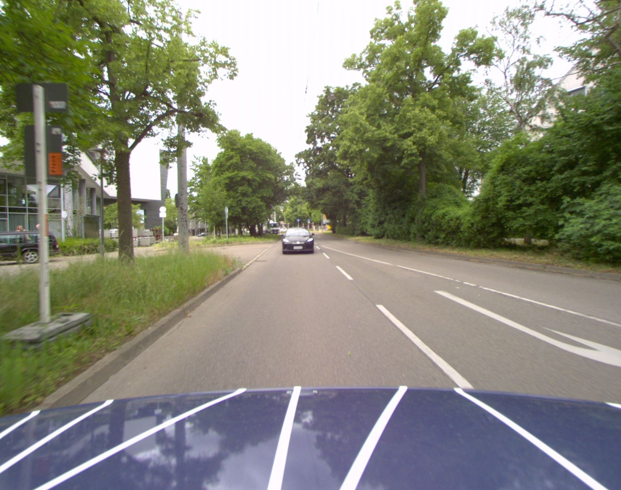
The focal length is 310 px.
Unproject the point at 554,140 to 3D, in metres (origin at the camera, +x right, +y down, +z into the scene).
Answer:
(8.35, -3.61, 10.97)

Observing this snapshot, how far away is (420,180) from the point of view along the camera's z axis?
18400 mm

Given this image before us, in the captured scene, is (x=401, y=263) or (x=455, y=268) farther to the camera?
(x=401, y=263)

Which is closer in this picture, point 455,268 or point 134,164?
point 455,268

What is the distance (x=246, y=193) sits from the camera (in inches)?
1282

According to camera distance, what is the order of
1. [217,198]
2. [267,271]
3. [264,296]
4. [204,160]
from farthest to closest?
1. [204,160]
2. [217,198]
3. [267,271]
4. [264,296]

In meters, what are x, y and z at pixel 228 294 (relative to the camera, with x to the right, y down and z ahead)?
(-2.12, 1.25, 7.99)

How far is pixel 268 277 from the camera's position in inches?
409

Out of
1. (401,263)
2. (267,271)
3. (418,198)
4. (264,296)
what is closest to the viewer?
(264,296)

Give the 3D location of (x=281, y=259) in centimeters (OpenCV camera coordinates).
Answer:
(-151, 72, 1607)

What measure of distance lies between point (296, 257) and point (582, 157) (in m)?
11.7

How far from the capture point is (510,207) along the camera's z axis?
1199cm

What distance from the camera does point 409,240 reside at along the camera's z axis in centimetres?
2050

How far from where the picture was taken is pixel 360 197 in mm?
31924

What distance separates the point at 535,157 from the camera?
10936 mm

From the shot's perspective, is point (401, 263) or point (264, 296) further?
point (401, 263)

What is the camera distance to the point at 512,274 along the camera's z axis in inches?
403

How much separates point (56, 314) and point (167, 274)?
2542 millimetres

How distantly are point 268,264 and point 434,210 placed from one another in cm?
923

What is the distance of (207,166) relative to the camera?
3378 cm

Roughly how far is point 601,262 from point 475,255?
5.06 metres

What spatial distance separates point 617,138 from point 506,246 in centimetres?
676

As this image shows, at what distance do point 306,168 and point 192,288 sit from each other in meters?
29.8
